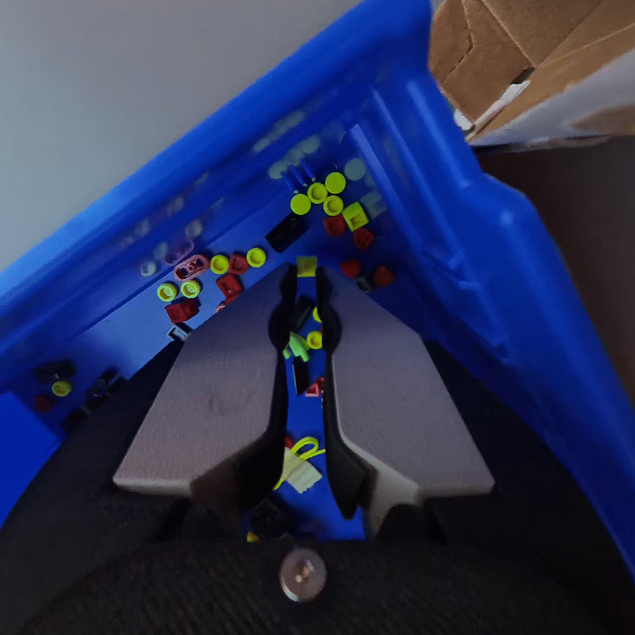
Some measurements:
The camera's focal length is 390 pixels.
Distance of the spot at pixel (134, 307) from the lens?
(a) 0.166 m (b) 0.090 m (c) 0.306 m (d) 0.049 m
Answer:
a
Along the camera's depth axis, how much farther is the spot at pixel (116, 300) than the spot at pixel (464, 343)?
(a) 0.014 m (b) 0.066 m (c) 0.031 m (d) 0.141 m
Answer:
c
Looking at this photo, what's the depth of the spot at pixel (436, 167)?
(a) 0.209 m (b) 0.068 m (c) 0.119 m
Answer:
b
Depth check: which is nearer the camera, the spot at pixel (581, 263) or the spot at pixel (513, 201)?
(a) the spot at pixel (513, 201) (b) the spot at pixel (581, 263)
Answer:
a
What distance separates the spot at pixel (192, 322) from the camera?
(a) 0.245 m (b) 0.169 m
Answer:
b
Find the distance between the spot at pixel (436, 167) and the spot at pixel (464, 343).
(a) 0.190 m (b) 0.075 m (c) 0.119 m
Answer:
b
